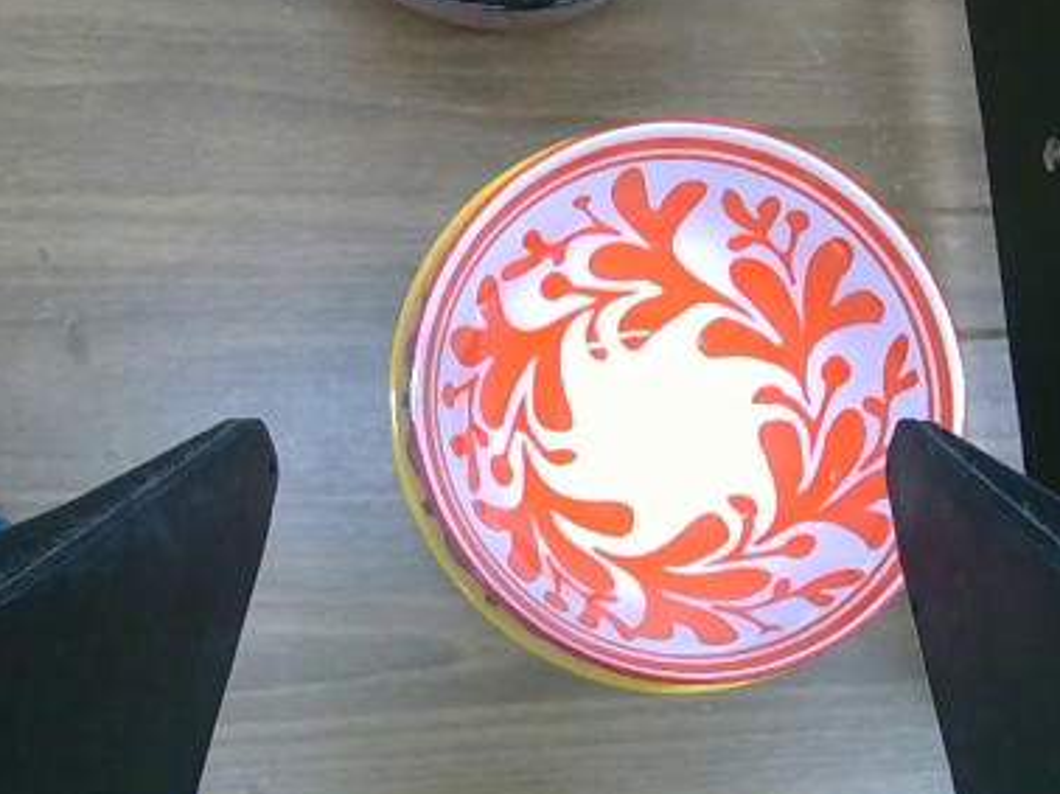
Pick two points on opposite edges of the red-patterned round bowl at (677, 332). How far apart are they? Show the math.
Actual size ~ 11.5 cm
Edges: (574, 662), (769, 137)
Size in the image = sqrt((769 - 574)**2 + (662 - 137)**2) = 560 px
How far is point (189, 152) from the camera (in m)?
0.302
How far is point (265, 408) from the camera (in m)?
0.290
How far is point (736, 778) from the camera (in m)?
0.286
